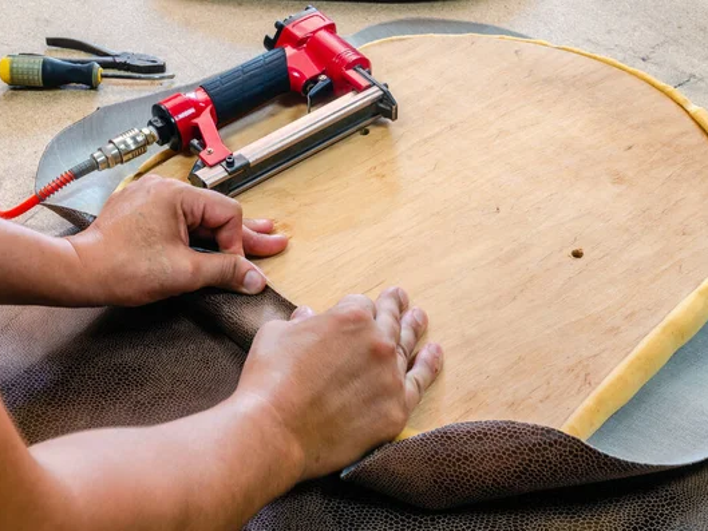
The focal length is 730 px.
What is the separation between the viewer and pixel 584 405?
2.29 ft

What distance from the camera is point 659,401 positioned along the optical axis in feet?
2.54

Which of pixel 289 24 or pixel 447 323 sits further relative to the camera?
pixel 289 24

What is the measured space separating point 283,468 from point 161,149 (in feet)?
1.96

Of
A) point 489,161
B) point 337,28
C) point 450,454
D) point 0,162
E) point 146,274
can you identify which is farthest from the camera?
point 337,28

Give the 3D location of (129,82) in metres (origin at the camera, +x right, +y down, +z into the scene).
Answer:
(-0.44, -0.36, 1.43)

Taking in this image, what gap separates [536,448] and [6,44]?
1422 millimetres

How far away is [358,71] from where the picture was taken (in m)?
1.03

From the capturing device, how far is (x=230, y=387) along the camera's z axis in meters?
0.80

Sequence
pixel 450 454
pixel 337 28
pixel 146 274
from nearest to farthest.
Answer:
pixel 450 454, pixel 146 274, pixel 337 28

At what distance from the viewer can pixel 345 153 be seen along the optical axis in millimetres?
988

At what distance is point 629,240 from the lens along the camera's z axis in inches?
33.7

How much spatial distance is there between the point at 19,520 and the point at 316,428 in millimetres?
271

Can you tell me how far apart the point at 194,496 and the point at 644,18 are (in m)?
1.49

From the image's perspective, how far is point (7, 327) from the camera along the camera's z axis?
2.84 feet

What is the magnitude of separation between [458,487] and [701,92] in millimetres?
1091

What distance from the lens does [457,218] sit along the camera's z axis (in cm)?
89

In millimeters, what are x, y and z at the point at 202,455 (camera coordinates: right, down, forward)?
(-117, 147, 565)

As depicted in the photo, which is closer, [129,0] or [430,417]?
[430,417]

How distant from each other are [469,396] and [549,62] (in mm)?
602

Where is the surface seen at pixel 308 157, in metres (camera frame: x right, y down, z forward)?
(-0.06, -0.15, 0.99)

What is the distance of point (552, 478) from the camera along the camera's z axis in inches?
25.5

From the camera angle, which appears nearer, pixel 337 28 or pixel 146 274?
pixel 146 274
